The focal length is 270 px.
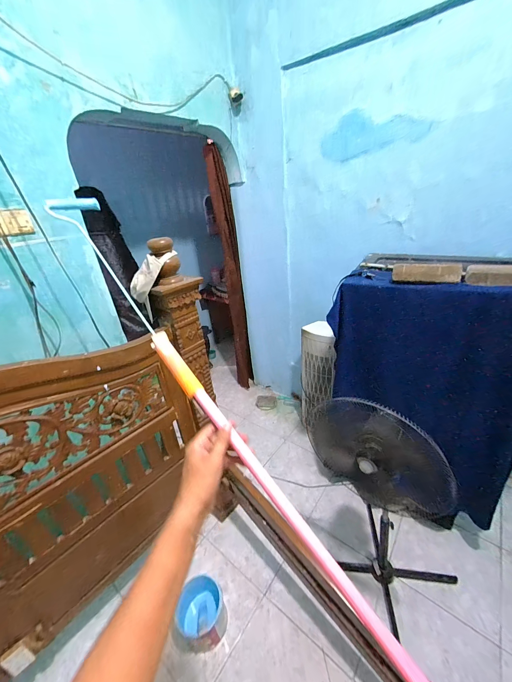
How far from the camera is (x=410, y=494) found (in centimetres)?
139.7

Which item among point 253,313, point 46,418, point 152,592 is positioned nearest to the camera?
point 152,592

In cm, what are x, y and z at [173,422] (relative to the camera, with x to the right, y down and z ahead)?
(-34.6, 34.0, 112.0)

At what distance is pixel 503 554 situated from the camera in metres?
1.211

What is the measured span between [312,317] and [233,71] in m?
1.540

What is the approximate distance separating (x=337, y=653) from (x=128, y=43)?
2574 millimetres

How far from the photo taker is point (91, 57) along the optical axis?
1.056 meters

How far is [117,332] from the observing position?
1.322m

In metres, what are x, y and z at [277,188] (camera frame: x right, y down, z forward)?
(0.136, -0.952, 1.665)

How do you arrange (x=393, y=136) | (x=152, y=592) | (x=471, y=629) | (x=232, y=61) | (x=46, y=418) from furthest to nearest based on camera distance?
(x=232, y=61) → (x=393, y=136) → (x=471, y=629) → (x=46, y=418) → (x=152, y=592)

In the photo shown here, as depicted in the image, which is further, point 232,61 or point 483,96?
point 232,61

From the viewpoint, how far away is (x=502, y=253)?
1.186m

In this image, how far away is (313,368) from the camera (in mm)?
1738

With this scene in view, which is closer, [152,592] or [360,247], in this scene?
[152,592]

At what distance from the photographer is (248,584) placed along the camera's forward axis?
120.9 centimetres

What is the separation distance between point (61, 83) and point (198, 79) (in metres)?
0.680

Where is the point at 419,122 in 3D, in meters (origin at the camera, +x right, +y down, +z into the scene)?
(0.722, -0.968, 1.184)

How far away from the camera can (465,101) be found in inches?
41.77

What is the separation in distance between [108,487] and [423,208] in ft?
5.917

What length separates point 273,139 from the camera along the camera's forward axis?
5.061 feet

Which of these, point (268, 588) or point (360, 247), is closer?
point (268, 588)

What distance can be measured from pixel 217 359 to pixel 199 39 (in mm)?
2284

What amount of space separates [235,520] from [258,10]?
8.596ft
